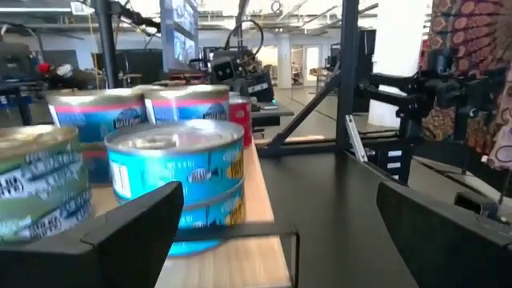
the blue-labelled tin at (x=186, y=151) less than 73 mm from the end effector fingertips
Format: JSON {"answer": true}
